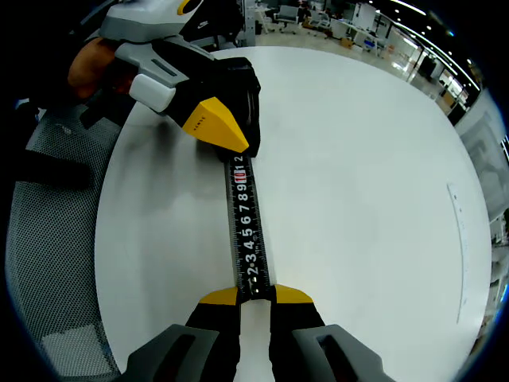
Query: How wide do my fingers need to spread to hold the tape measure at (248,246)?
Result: 22 millimetres
